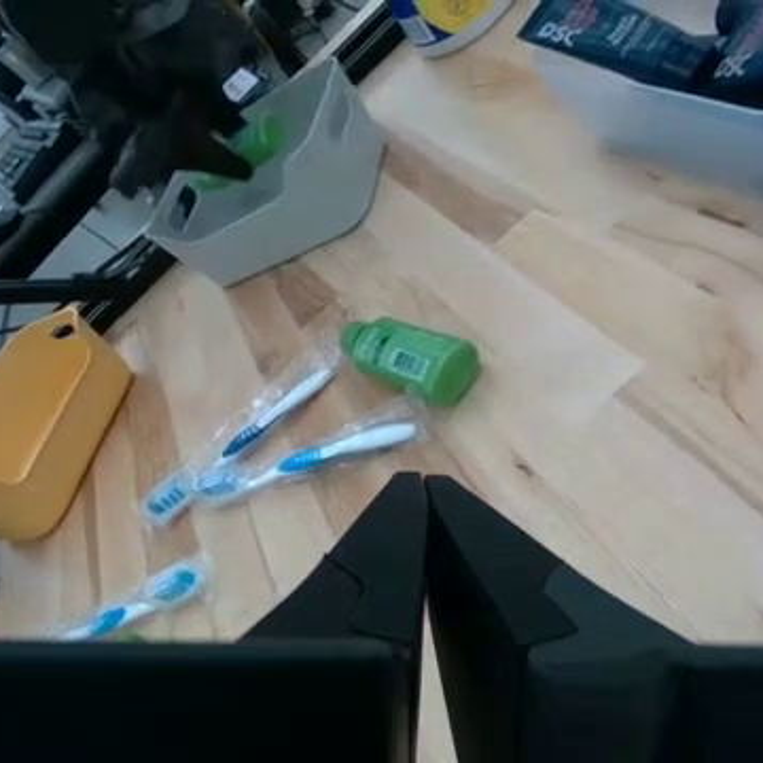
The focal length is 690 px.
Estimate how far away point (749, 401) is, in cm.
27.3
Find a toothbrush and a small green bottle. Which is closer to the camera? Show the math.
Toothbrush: at (176, 583), depth ≈ 41.0 cm
Small green bottle: at (427, 361), depth ≈ 36.6 cm
Compare the depths: 36.6 < 41.0
Closer to the camera: small green bottle
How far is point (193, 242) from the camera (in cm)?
58.4
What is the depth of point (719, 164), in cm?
32.5
